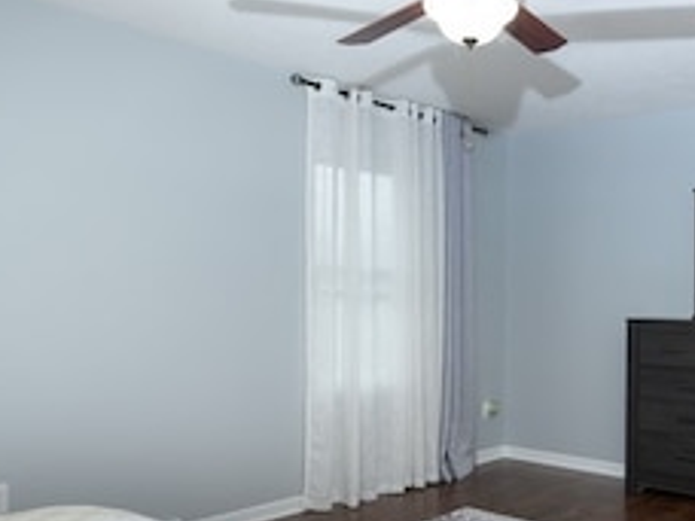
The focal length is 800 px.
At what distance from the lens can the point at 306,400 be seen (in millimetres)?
4299

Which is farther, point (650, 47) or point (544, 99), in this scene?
point (544, 99)

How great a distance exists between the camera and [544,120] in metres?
4.97

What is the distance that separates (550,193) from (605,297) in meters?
0.82

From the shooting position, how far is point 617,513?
12.9ft

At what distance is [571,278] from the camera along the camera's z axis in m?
5.11

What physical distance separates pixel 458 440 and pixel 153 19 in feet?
9.47

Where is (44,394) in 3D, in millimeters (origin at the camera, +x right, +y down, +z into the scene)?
(-1151, 544, 3518)

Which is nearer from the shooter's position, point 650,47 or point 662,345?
point 650,47

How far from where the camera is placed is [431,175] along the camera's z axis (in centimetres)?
480

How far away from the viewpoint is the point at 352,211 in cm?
443

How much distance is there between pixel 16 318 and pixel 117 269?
441mm

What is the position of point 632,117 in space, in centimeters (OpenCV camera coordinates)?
(180, -90, 476)

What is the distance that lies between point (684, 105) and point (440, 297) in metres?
1.85

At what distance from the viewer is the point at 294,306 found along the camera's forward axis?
4.29m

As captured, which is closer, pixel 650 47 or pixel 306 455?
pixel 650 47

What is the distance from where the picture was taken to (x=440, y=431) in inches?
188

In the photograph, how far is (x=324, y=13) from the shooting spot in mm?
3314

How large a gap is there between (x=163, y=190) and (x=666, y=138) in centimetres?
286

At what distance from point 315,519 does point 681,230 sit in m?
2.64

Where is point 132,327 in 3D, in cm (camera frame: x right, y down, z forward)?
(-88, 30, 377)
